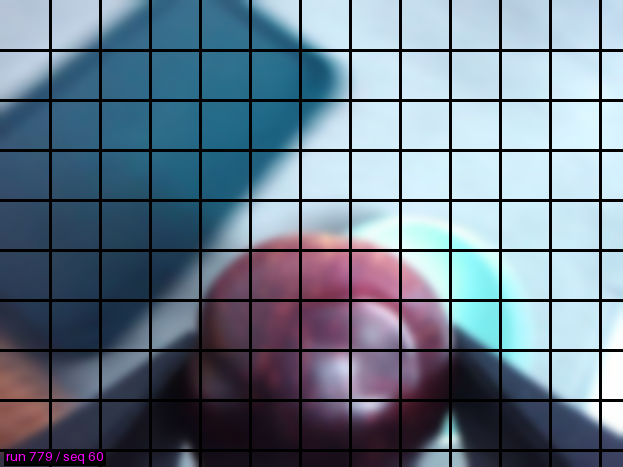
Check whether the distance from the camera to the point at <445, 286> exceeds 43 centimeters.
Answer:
no
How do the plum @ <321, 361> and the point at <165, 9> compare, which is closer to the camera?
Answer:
the plum @ <321, 361>
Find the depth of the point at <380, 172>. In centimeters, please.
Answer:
36.2 centimeters
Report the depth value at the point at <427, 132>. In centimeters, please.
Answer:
38.0 centimeters
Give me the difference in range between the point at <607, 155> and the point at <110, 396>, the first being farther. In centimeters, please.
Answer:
30.6 centimeters
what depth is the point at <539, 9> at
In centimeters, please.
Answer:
44.4 centimeters
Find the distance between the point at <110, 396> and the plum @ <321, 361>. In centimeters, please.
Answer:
3.9 centimeters
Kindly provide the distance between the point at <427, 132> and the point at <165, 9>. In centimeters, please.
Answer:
22.2 centimeters
